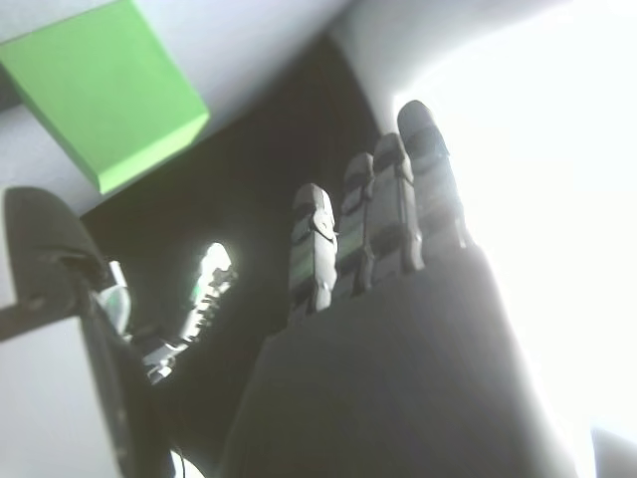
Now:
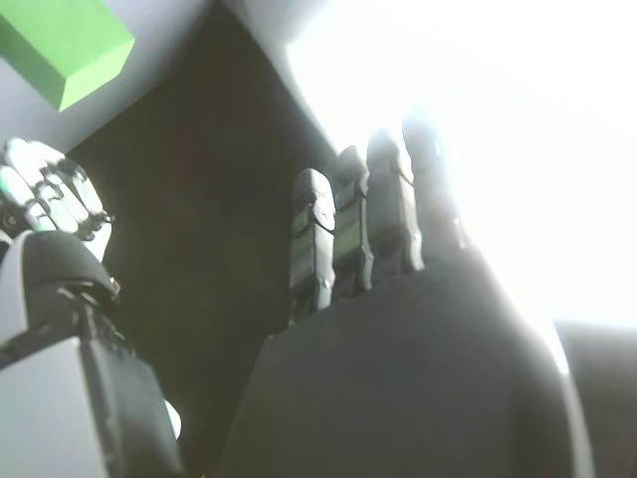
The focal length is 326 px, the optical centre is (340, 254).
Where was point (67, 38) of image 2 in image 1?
[101, 112]
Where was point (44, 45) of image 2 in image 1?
[65, 123]
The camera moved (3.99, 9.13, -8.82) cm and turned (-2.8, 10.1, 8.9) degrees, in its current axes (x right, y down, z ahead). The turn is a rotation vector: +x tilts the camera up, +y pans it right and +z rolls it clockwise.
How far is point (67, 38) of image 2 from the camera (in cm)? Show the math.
In image 1: (101, 112)
Lens distortion: too large to triangulate
Depth by eye ≈ 21.0 cm
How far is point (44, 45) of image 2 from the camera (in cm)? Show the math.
In image 1: (65, 123)
Lens distortion: too large to triangulate
Depth by eye ≈ 20.1 cm
